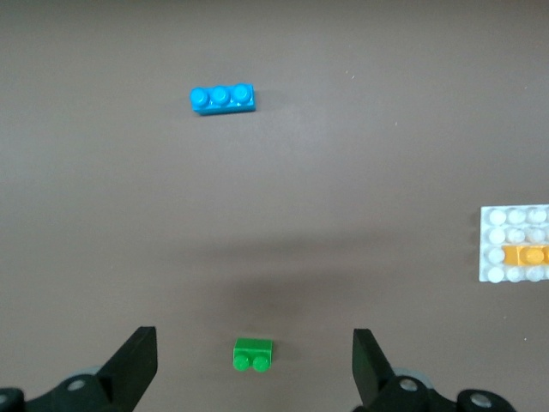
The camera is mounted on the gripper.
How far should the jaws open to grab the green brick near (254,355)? 6.3 centimetres
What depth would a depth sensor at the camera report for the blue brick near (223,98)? 49.0 centimetres
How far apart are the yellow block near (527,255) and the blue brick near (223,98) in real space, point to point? 52.9 centimetres
